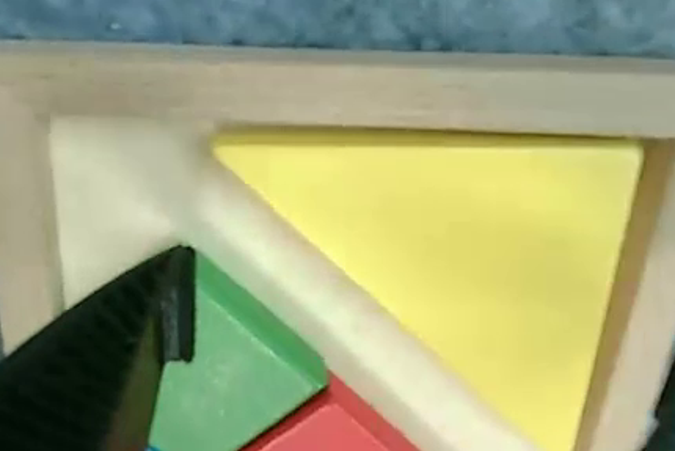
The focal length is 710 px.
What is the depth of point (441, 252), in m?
0.122
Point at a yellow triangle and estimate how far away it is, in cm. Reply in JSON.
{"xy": [482, 239], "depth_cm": 12.1}
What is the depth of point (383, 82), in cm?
10.8
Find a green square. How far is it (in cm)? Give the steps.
Pixel: (253, 370)
Edges: (154, 447), (269, 311)
Apparent span = √((269 - 154)² + (447 - 311)²) = 178 px
Actual span ≈ 3.5 cm
Distance from the camera = focal length · actual span / apparent span = 710 · 3.5 / 178 = 14.0 cm
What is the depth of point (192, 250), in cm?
12.5
